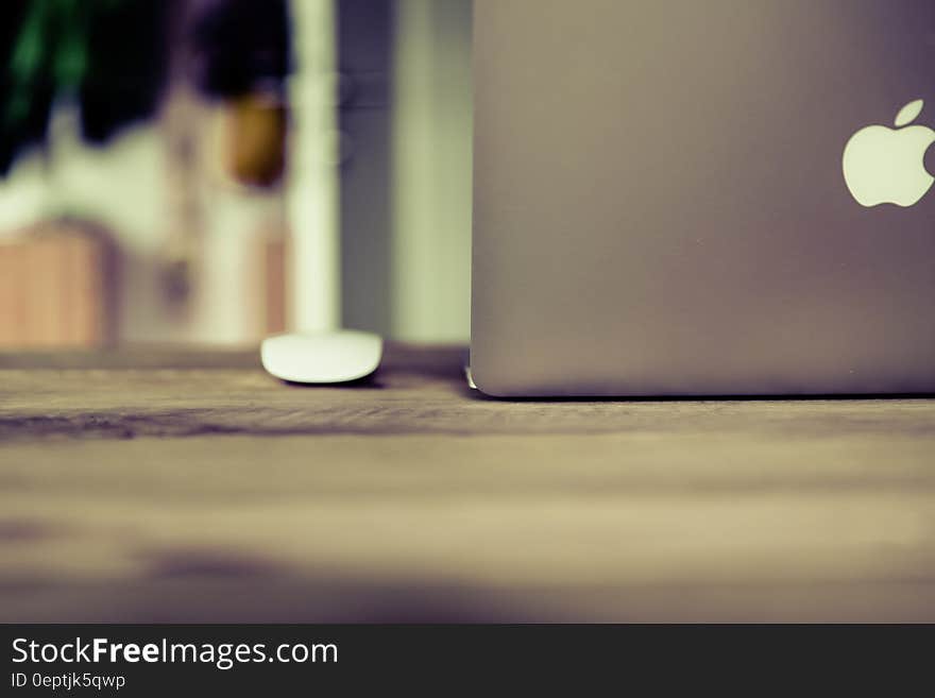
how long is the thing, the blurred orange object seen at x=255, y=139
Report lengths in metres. 0.19
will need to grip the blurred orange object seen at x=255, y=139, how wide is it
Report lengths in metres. 0.12
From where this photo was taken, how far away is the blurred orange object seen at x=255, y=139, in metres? 2.28
